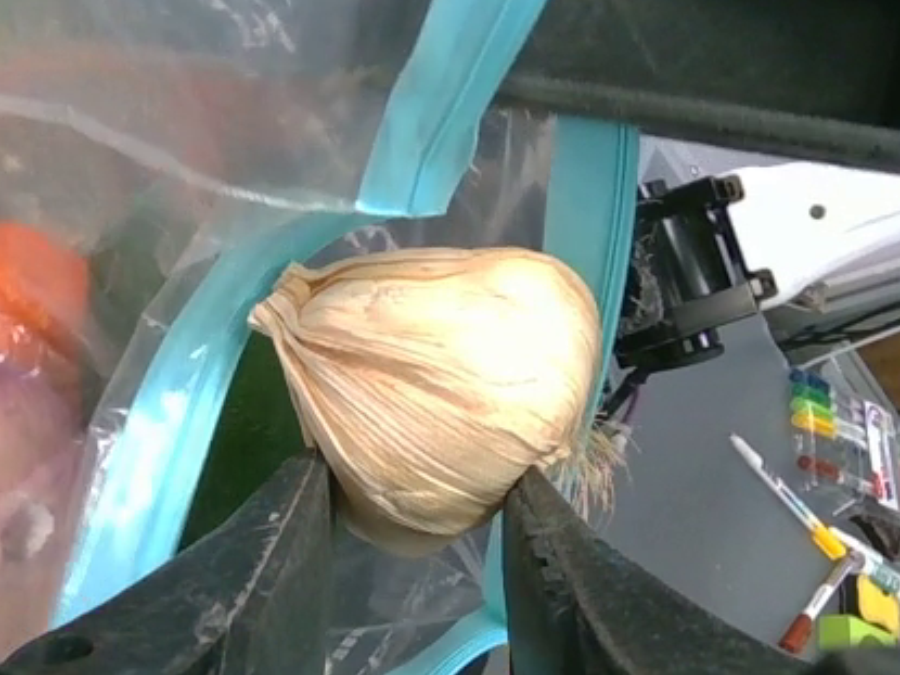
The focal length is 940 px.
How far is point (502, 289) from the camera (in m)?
0.14
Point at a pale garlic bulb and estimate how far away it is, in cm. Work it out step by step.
Position in the image: (439, 387)
Endpoints: (302, 436), (592, 299)
Size in the image = √((592 − 302)² + (436 − 299)²) = 321 px
Physical size ≈ 4.7 cm
Depth = focal length × physical size ÷ size in the image = 940 × 4.7 ÷ 321 = 13.8 cm
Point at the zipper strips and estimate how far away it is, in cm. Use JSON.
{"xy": [482, 31], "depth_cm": 11.4}
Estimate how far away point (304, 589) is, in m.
0.11
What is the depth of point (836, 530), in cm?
74.2
